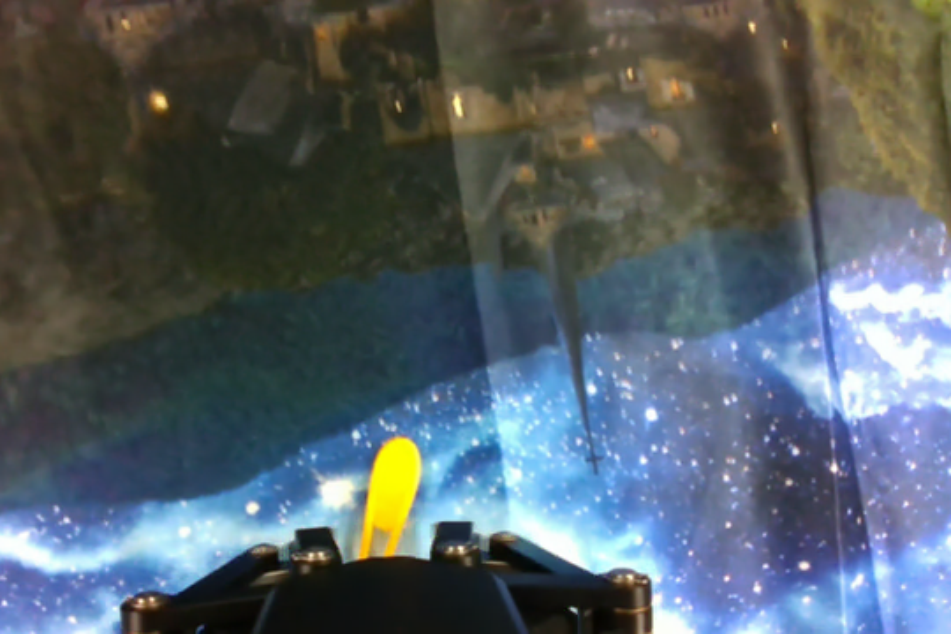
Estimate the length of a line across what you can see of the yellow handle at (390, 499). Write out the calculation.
Actual size ≈ 1.6 cm
Edge pixels: (368, 494), (411, 504)
Size in pixels = √((411 - 368)² + (504 - 494)²) = 44 px
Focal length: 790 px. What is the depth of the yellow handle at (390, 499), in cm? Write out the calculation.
Distance from the camera = focal length × actual size / size in pixels = 790 × 1.6 / 44 = 28.7 cm
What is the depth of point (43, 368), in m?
0.276
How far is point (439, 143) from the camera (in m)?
0.293
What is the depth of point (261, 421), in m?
0.283
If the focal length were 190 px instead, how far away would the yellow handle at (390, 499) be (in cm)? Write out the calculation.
Distance from the camera = focal length × actual size / size in pixels = 190 × 1.6 / 44 = 6.9 cm
